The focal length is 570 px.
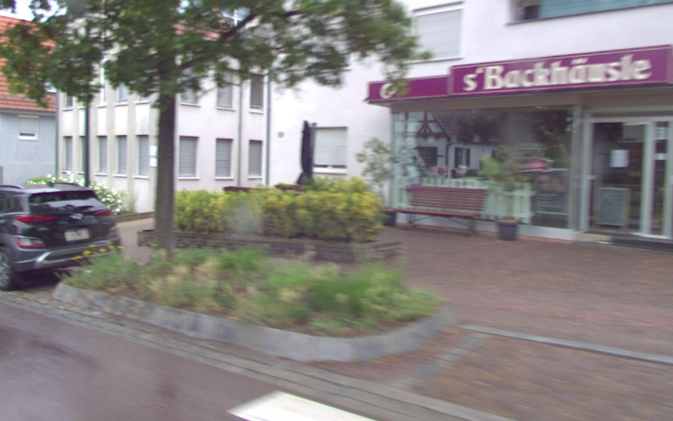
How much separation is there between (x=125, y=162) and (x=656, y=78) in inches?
714

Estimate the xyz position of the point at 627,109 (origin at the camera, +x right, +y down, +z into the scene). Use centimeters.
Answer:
(546, -186, 1107)

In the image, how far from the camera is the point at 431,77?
12.2 metres

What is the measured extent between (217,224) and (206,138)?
10.4 m

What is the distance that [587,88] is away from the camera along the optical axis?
10.4m

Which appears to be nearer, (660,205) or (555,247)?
(555,247)

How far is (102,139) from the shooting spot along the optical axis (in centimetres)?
2320

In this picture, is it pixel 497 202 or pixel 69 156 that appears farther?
pixel 69 156

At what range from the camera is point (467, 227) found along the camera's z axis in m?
12.5

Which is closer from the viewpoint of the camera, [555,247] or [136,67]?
[136,67]

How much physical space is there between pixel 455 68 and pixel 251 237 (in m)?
5.30

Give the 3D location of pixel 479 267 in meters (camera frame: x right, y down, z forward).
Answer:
(2.16, 0.84, 8.93)

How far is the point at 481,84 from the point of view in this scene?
11.5 metres

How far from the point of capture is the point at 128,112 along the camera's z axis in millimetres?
21468

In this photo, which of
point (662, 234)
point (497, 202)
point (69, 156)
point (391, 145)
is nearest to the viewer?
point (662, 234)

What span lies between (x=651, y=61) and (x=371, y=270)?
5.77 meters

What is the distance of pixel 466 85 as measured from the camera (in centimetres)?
1166

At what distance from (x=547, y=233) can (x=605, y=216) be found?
60.1 inches

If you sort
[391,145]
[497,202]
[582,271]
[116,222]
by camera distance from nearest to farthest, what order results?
[582,271] → [116,222] → [497,202] → [391,145]

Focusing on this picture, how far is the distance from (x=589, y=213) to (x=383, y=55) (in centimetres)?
643

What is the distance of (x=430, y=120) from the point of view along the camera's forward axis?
1568 centimetres

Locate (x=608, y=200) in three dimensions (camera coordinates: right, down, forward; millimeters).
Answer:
(6320, -236, 13790)

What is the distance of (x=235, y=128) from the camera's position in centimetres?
2315
